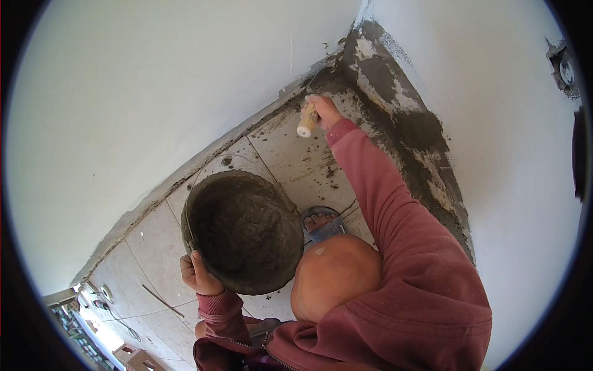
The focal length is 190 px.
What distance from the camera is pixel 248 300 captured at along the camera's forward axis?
523 millimetres

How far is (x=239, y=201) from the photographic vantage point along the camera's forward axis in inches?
19.10

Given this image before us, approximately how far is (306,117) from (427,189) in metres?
0.485

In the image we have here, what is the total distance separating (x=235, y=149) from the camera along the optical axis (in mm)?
600

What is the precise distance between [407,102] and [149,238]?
102.0cm

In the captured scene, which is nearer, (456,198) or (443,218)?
(456,198)

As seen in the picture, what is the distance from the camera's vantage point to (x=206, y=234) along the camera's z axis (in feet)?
1.458

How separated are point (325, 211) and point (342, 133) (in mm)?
267

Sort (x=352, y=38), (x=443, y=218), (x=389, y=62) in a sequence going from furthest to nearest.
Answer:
(x=443, y=218) > (x=352, y=38) > (x=389, y=62)

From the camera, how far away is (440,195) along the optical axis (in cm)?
47.4

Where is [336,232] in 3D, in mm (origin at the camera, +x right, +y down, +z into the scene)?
(117, 226, 520)

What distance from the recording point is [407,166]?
1.924 ft

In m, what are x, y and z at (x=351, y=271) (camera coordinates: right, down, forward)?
(0.055, 0.116, 0.159)

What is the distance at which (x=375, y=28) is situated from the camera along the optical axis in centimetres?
34.0

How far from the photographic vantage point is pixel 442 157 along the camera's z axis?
0.391m

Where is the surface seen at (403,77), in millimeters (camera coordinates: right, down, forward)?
(253, -187, 370)

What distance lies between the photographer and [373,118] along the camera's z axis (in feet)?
1.989

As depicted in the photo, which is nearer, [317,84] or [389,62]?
[389,62]

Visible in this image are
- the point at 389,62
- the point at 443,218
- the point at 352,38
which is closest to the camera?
the point at 389,62

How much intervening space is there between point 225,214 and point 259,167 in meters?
0.185

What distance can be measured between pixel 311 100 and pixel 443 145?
0.361 meters

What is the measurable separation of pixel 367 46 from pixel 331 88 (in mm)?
228

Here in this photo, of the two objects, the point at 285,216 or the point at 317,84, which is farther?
the point at 317,84
